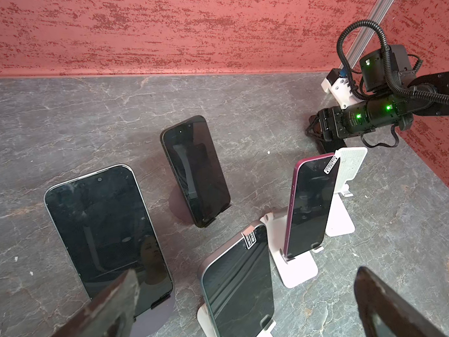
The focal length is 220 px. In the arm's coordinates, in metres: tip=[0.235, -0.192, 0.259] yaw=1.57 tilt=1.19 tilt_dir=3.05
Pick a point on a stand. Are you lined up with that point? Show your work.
Stand: pixel (353, 161)
Going straight down, the gripper lands at: (211, 320)
Error right in the picture: about 0.231 m
Error up in the picture: about 0.220 m
Picture right, in the arm's axes = (cos(yaw), sin(yaw)) = (cos(1.57), sin(1.57)) = (0.001, 1.000)
Picture up, in the arm's axes = (-sin(yaw), cos(yaw)) = (-1.000, 0.001)
Move = error right * picture right + error up * picture up = 0.231 * (0.001, 1.000) + 0.220 * (-1.000, 0.001) = (-0.220, 0.231) m
New position = tip + move = (0.235, -0.192) + (-0.220, 0.231) = (0.015, 0.039) m
Distance to move = sqrt((-0.220)^2 + 0.231^2) = 0.319 m
Lined up (within 0.02 m)? 0.319 >= 0.02, so no
